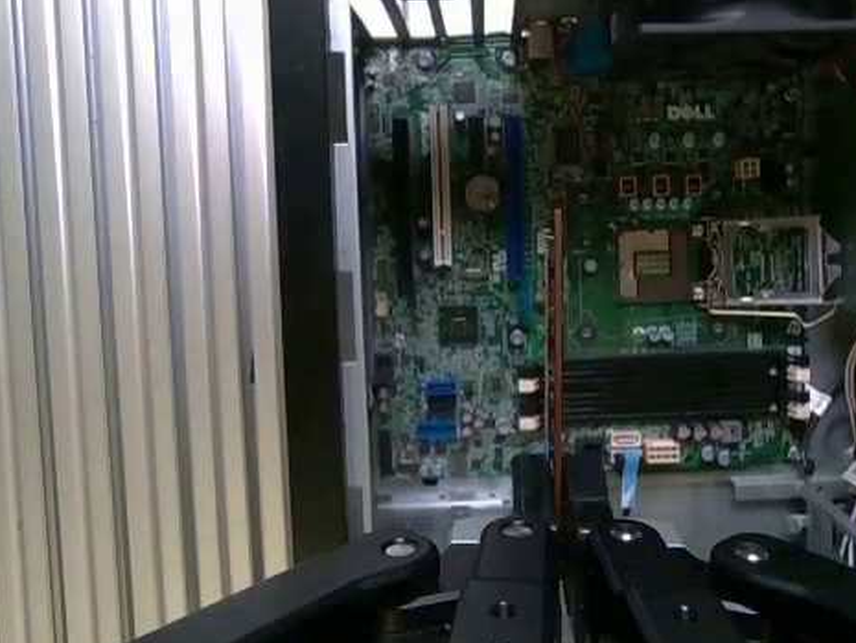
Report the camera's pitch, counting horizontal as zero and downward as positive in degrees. 81 degrees.
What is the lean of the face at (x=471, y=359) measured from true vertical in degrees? 87 degrees.
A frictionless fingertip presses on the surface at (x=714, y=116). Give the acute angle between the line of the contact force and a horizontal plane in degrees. 89 degrees.
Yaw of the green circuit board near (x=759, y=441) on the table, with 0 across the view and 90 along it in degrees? 0 degrees.
